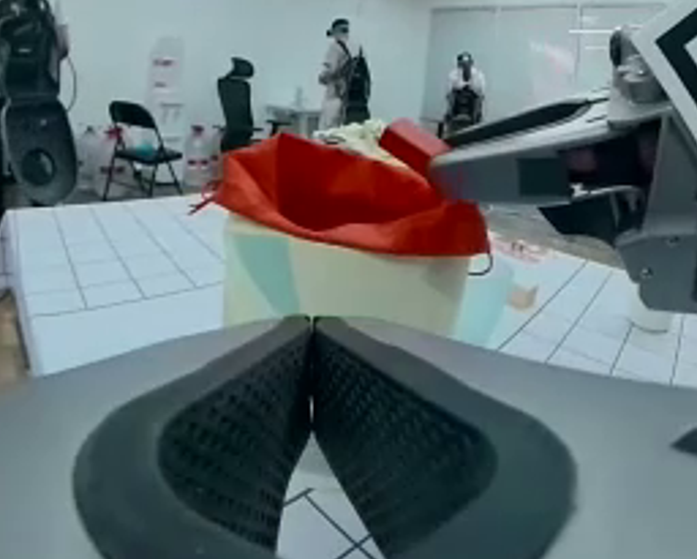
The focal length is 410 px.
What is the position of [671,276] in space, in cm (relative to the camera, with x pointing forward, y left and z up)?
(18.9, -16.0, -1.0)

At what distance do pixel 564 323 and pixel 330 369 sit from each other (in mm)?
526

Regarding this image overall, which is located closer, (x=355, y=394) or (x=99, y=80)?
(x=355, y=394)

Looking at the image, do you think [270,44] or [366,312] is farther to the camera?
[270,44]

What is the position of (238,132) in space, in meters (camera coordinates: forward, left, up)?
(3.246, 0.937, 1.202)

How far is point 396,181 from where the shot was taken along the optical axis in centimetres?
36.1

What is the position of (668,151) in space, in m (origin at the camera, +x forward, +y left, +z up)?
(0.148, -0.136, 0.042)

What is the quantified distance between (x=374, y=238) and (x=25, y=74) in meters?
1.715

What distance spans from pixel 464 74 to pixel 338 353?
4759mm

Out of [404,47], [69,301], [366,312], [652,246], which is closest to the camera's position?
[652,246]

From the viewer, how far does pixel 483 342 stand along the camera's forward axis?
0.480 m

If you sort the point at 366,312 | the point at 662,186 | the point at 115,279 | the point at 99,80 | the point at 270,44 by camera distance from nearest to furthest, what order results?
the point at 662,186
the point at 366,312
the point at 115,279
the point at 99,80
the point at 270,44

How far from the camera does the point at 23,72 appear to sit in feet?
3.802

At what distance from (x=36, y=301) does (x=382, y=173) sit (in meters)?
0.412

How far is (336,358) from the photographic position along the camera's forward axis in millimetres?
112

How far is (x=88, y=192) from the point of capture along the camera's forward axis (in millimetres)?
2843

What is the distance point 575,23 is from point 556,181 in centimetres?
560.9

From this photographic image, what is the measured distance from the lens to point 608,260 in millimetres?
2969

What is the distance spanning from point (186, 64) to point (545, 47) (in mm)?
4377

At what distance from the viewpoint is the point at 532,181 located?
18.7 centimetres

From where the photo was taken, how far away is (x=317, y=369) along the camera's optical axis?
119mm

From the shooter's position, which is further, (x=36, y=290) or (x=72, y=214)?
(x=72, y=214)

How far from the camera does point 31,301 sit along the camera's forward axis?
0.417m
